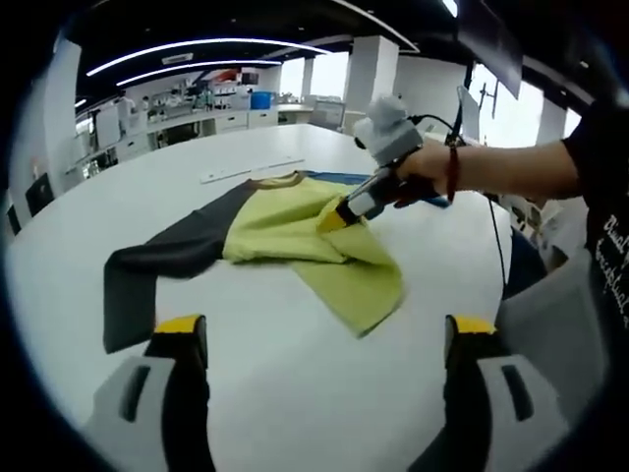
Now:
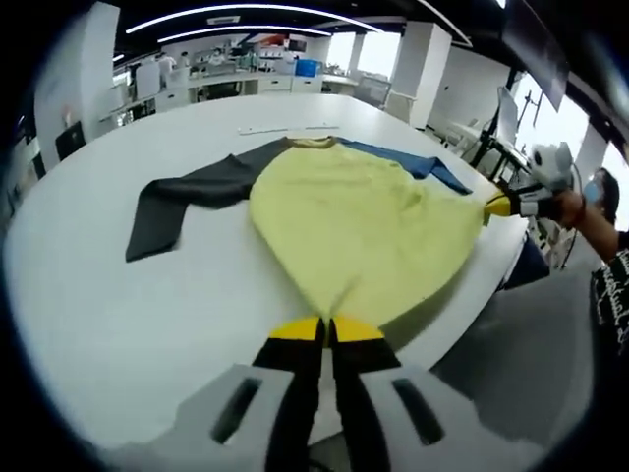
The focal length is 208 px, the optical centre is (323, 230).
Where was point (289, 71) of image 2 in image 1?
[244, 105]
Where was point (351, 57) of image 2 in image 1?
[303, 83]
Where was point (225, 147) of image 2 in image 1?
[188, 201]
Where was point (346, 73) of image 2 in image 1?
[300, 100]
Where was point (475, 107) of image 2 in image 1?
[430, 111]
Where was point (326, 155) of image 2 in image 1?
[296, 193]
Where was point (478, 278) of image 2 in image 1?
[481, 294]
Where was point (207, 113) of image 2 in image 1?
[167, 161]
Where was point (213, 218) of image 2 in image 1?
[188, 288]
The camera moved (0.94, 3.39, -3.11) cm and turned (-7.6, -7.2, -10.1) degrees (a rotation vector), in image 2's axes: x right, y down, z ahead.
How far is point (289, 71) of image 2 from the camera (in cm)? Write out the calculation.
Match in image 1: (244, 105)
Lens distortion: too large to triangulate
Depth by eye ≈ 221.7 cm
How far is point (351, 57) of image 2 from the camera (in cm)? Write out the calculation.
Match in image 1: (303, 83)
Lens distortion: too large to triangulate
Depth by eye ≈ 473.3 cm
